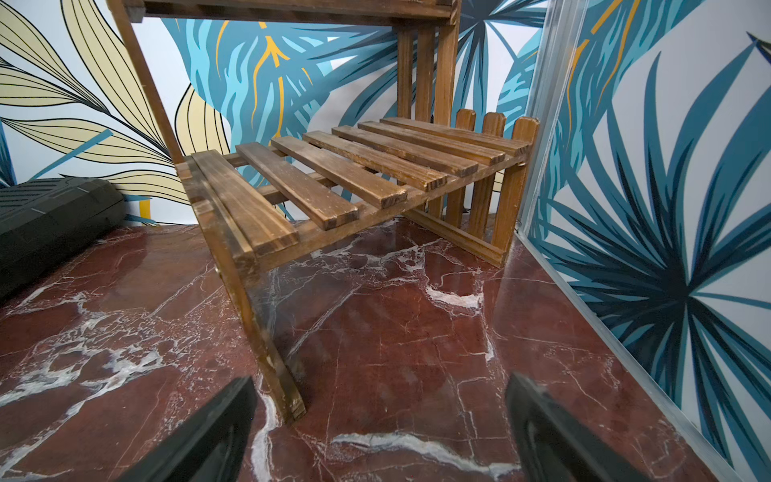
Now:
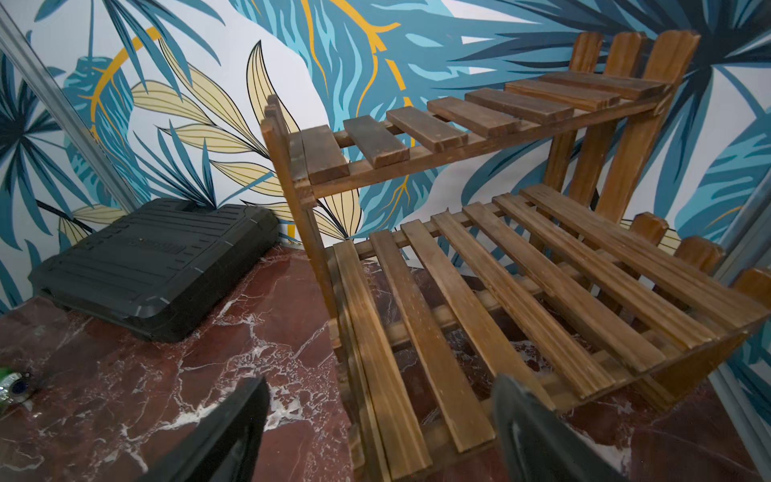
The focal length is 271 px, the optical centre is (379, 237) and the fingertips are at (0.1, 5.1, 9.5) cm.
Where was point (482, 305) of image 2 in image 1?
[348, 162]
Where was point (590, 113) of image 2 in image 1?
[406, 2]
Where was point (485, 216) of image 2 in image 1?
[351, 130]
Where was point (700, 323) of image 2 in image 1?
[496, 150]
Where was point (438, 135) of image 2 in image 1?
out of view
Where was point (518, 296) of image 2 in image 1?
[377, 155]
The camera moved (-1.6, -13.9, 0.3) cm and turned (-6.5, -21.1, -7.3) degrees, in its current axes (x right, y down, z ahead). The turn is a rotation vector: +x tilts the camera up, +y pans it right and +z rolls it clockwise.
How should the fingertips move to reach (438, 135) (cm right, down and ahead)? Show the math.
In image 1: out of view, so can't triangulate
Estimated depth ≈ 18.1 cm
Right of the camera ≈ 4.0 cm
Down from the camera ≈ -6.3 cm
Offset = (right, down, depth) − fingertips = (4.0, -6.3, 18.1) − (0.1, 5.1, 9.5) = (3.9, -11.4, 8.6) cm
If I closed now, would that point be between the fingertips? no
